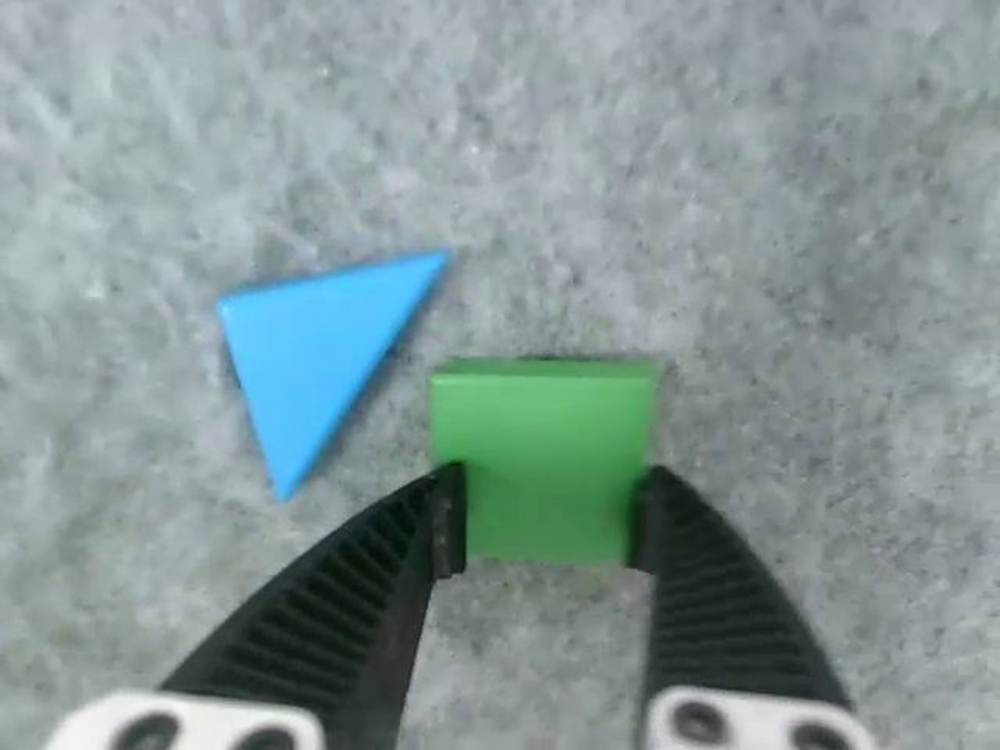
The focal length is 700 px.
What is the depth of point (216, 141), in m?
0.100
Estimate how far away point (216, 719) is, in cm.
7.2
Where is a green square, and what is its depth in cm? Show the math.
Location: (542, 439)
Edge pixels: (431, 456), (647, 463)
Size in pixels = sqrt((647 - 431)**2 + (463 - 456)**2) = 216 px
Real size ~ 3.5 cm
Depth = focal length * real size / size in pixels = 700 * 3.5 / 216 = 11.3 cm
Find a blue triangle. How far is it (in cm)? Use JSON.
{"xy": [321, 352], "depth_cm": 10.5}
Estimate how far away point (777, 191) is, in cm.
11.5
